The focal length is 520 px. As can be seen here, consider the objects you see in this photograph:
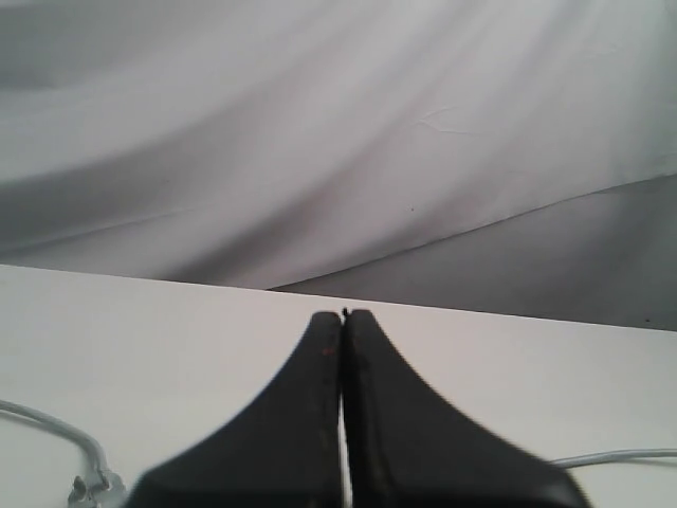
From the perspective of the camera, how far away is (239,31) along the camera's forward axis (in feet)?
2.750

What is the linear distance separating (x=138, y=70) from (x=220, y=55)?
0.442 feet

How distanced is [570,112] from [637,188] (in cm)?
20.3

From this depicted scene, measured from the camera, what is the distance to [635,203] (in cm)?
97.8

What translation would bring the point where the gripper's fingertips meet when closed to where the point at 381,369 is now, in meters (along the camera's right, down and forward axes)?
(0.006, -0.008, -0.031)

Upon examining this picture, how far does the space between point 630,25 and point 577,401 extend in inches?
25.45

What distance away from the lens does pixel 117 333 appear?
0.578 meters

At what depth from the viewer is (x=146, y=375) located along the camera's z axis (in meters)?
0.510

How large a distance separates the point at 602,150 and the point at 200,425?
83.1cm

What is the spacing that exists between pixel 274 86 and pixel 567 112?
50.8 centimetres

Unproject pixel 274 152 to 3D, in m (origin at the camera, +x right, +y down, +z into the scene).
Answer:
(-0.107, -0.134, 0.897)

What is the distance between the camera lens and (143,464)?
400 mm

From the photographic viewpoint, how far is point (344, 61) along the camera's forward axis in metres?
0.857

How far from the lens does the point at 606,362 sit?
0.630 m

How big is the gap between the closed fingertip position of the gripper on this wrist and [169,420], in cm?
38.5

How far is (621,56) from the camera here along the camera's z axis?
0.880 m

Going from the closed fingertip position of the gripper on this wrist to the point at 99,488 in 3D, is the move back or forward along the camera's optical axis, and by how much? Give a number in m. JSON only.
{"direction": "forward", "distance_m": 0.219}

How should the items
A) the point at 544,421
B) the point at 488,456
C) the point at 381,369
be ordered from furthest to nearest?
1. the point at 544,421
2. the point at 381,369
3. the point at 488,456

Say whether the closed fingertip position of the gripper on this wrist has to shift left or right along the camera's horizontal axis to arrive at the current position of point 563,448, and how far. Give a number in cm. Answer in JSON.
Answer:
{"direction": "right", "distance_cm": 20.0}

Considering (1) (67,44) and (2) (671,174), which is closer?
(1) (67,44)

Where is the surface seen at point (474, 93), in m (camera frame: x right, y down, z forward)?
(0.235, -0.233, 0.890)

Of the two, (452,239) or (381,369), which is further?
(452,239)

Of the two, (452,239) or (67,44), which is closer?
(67,44)

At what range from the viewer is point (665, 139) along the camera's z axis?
0.936m

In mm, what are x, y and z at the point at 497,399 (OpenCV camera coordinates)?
(163, 171, 530)

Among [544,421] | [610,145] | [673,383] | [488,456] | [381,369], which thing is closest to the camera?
[488,456]

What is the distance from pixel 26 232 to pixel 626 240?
3.576ft
